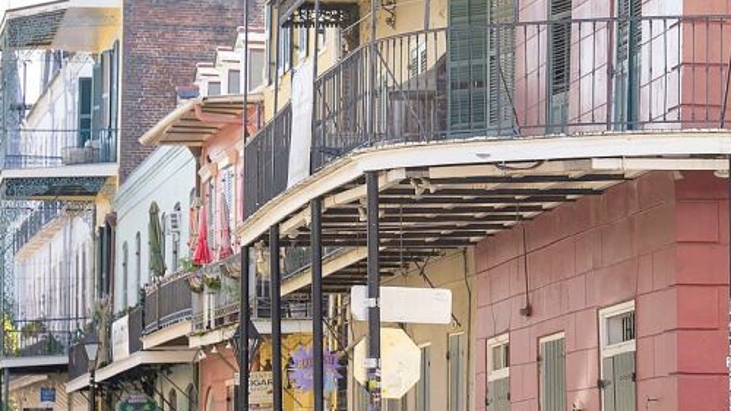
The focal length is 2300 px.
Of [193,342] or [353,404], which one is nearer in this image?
[353,404]

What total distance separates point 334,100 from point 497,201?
2.28m

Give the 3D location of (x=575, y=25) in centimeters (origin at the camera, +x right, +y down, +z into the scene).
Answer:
(181, -155, 1990)

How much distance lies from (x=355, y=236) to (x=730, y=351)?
24.8ft

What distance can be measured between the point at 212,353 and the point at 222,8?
13068 millimetres

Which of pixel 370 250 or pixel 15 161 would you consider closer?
pixel 370 250

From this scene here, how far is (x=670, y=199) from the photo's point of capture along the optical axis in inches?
669

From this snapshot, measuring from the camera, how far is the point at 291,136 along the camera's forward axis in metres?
20.9

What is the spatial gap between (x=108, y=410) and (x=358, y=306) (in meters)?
31.4

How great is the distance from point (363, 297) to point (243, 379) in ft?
15.4

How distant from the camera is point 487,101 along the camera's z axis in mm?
20187

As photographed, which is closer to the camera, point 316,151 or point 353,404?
point 316,151

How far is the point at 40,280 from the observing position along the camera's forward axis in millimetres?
64552

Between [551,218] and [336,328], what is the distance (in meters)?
8.25

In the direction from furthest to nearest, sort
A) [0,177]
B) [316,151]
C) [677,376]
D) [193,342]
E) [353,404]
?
[0,177]
[193,342]
[353,404]
[316,151]
[677,376]

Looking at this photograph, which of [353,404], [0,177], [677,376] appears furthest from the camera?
[0,177]

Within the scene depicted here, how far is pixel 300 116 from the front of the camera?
20261mm

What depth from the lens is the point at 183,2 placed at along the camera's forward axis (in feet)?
154

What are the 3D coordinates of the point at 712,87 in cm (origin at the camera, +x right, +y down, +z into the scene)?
(251, -86, 1673)

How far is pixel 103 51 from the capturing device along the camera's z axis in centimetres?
4925

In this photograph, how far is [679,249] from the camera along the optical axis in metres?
16.9

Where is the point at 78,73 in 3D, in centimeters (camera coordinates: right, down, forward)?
(-653, -299, 5226)

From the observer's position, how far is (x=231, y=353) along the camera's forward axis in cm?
3555
